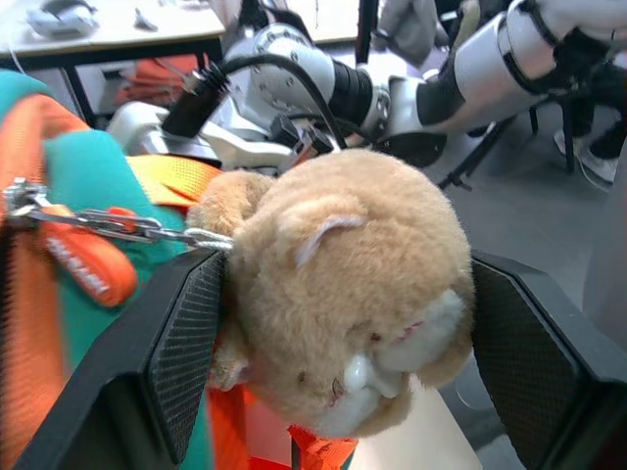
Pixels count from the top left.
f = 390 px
Input: Which is nearer in depth, the spot at (240, 264) or the spot at (326, 137)?
Output: the spot at (240, 264)
